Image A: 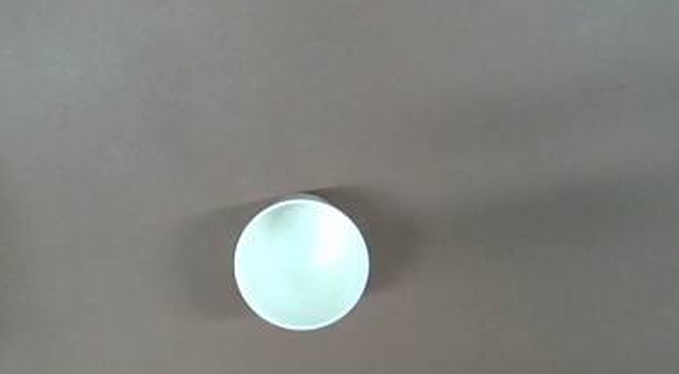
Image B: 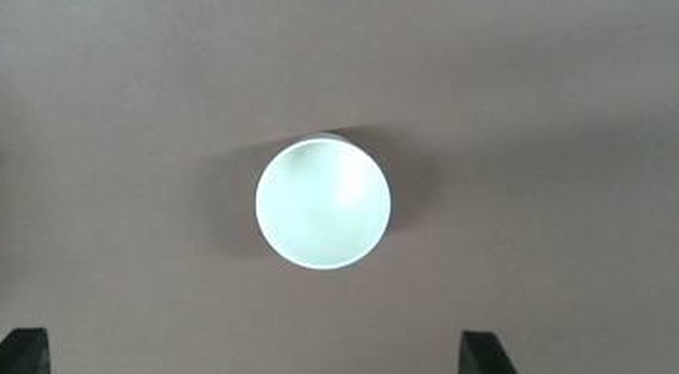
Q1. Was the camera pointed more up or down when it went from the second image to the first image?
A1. up

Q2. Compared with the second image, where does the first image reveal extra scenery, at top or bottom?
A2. top

